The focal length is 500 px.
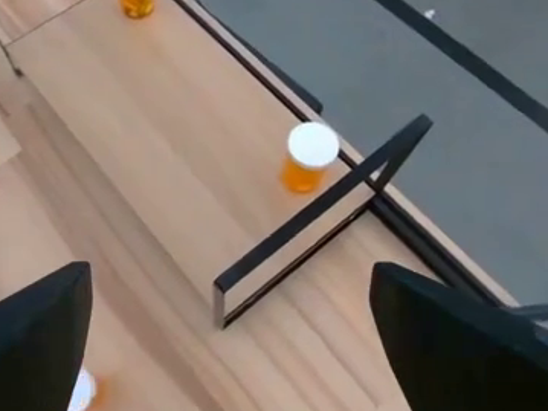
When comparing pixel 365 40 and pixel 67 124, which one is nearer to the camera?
pixel 67 124

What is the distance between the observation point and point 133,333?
1.554 feet

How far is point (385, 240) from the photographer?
21.25 inches

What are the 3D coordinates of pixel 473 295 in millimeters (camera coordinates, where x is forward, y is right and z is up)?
(514, 187, -86)

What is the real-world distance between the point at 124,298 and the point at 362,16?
61.48 inches

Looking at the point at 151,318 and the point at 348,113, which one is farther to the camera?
the point at 348,113

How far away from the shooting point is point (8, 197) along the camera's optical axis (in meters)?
0.510

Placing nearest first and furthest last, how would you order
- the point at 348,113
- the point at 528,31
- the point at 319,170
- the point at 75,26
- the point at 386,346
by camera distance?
the point at 386,346 → the point at 319,170 → the point at 75,26 → the point at 348,113 → the point at 528,31

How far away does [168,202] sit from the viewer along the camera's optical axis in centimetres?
48.3

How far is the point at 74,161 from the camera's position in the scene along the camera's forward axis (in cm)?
53.6

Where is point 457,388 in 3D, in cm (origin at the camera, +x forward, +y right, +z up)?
(8.5, 2.8, -2.9)

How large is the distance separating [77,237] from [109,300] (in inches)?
3.06

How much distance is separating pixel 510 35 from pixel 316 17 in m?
0.651

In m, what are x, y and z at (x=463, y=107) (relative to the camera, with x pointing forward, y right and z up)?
(1.681, 0.585, 0.310)

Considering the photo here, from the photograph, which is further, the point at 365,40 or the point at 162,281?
the point at 365,40

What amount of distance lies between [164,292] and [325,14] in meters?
1.506

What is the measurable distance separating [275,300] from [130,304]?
0.145 metres

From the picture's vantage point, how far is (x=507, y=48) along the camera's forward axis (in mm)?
1792

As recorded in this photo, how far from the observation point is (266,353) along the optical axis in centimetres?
48.3

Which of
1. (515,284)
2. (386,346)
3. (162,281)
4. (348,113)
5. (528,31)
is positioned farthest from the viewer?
(528,31)

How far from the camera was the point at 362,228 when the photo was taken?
542 mm

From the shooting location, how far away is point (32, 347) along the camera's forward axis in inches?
2.78

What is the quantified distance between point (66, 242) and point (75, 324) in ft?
1.471
